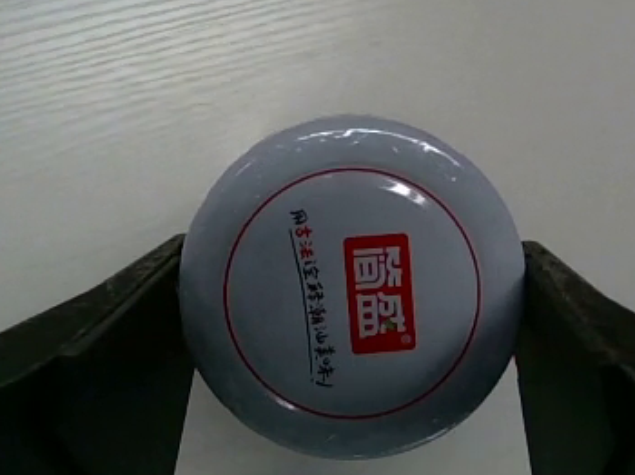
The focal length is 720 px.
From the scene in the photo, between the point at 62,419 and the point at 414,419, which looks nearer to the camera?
the point at 62,419

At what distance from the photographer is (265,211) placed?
120mm

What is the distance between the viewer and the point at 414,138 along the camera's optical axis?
12.0cm

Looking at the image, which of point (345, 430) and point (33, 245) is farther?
point (33, 245)

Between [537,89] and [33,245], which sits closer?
[33,245]

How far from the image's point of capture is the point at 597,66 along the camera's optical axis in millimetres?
280

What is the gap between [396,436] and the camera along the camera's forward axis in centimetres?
12.8

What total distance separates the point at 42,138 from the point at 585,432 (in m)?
0.212

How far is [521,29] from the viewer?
27.3 cm

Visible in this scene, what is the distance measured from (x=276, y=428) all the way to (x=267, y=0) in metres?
0.174

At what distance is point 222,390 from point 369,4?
0.179m

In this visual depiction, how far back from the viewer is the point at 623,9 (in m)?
0.279

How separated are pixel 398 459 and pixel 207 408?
0.252ft

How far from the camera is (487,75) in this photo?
27.2 cm

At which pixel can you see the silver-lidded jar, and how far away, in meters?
[351, 287], 0.123 meters

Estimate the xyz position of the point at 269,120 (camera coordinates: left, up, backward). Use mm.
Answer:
(17, 43, -261)

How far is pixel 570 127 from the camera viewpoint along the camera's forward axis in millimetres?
281

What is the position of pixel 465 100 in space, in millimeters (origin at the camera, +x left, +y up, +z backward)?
(-58, 54, -272)
